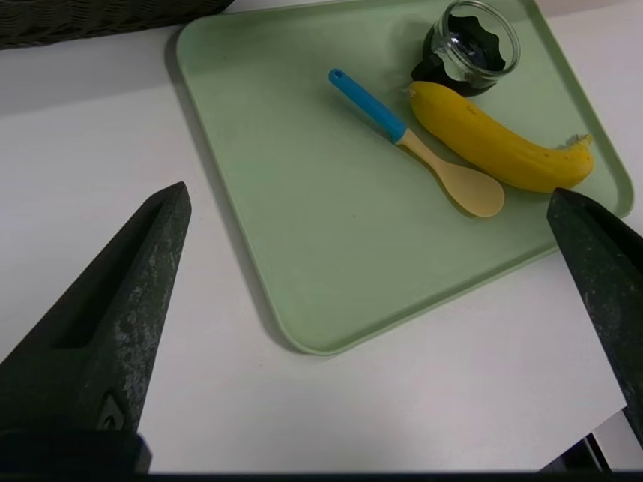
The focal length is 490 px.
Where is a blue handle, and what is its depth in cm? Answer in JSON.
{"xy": [342, 82], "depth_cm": 37.9}
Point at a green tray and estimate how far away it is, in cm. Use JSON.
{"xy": [369, 250], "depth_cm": 36.4}
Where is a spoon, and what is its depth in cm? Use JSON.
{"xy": [475, 190], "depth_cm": 40.5}
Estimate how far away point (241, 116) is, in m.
0.36
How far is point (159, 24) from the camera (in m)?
0.36
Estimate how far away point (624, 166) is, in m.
0.47
